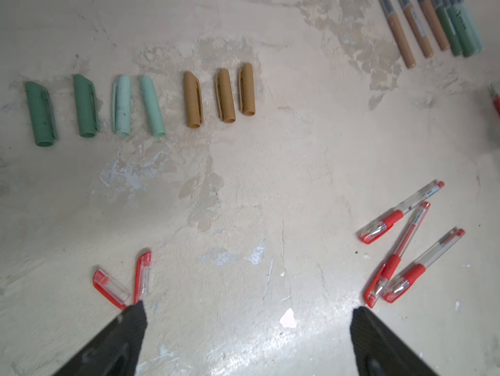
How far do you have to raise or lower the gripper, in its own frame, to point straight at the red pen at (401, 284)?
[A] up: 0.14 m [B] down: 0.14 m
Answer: [B] down: 0.14 m
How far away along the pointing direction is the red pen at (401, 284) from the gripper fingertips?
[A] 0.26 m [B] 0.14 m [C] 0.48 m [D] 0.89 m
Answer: [B] 0.14 m
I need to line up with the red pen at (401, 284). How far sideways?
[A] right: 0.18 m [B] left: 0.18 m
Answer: [A] right: 0.18 m
